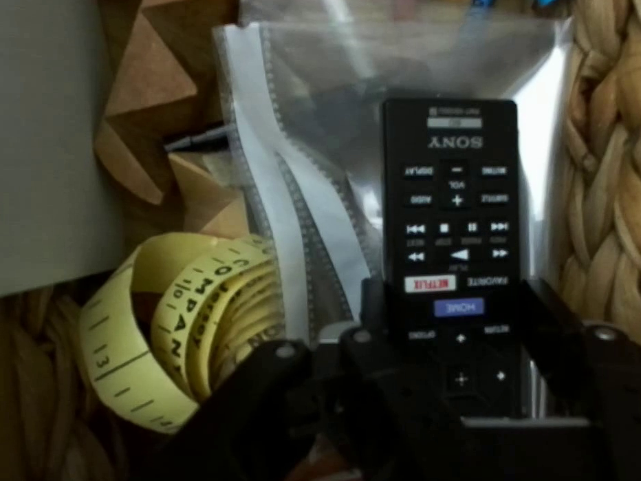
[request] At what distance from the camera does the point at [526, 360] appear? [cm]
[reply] 15.2 centimetres.
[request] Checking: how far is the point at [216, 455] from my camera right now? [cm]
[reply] The point at [216, 455] sits about 8.8 centimetres away.
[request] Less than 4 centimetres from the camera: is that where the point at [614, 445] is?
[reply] nope
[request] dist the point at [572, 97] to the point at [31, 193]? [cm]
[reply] They're about 16.4 centimetres apart.
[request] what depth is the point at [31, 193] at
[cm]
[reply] The depth is 12.7 centimetres.
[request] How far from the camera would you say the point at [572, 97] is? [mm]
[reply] Around 166 millimetres.
